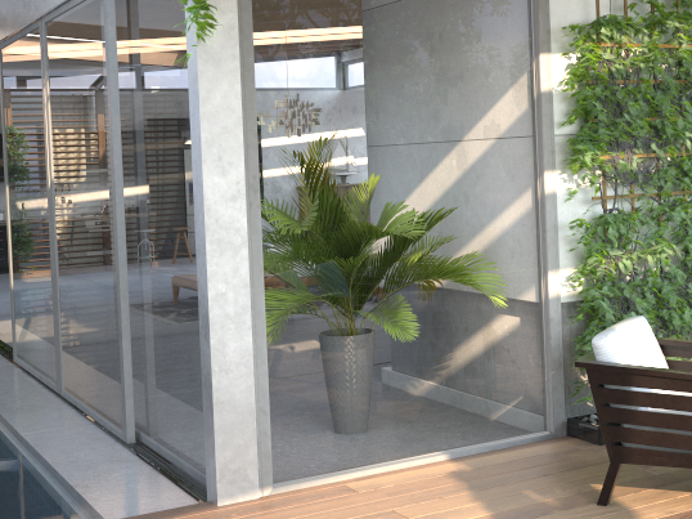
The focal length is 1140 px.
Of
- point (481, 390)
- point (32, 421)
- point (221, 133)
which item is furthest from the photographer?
point (32, 421)

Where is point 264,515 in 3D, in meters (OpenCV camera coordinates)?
(-0.36, 1.15, 5.31)

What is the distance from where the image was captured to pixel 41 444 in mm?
7105

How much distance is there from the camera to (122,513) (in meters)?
5.61

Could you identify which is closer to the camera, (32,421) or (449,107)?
(449,107)

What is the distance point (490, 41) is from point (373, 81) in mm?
750

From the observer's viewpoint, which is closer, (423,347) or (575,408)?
(423,347)

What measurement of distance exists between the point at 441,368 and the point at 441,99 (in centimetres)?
142

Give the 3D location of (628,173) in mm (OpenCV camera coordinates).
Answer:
(1592, -483, 6311)

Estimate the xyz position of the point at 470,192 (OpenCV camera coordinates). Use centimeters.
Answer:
(66, -36, 607)

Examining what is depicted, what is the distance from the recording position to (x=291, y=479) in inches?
225

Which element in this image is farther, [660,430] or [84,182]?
[84,182]

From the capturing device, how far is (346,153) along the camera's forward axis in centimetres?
574

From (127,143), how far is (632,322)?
125 inches

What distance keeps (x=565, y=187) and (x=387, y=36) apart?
1.36 meters

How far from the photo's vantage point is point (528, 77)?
6.19m

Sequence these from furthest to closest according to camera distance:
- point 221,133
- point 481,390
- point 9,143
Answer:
point 9,143
point 481,390
point 221,133

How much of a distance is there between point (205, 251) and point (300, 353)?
2.36ft

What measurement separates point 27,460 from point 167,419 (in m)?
1.06

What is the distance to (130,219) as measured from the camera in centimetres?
691

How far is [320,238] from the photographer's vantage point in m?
5.71

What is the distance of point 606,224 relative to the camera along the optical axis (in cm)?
620

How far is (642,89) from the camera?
245 inches
